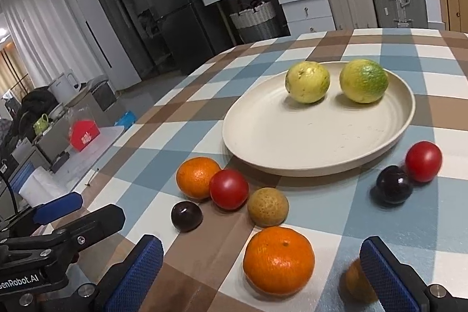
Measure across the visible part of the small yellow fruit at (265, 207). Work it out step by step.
True span ≈ 2.9 cm
Edge pixels: (247, 207), (288, 207)
Apparent span = 288 - 247 = 41 px
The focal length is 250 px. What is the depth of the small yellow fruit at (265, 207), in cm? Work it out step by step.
Depth = focal length · true span / apparent span = 250 · 2.9 / 41 = 17.7 cm
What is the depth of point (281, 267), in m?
0.123
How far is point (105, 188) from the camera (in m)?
0.313
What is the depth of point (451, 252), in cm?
11.7
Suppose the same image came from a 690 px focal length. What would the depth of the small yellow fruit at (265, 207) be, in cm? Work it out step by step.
Depth = focal length · true span / apparent span = 690 · 2.9 / 41 = 48.8 cm
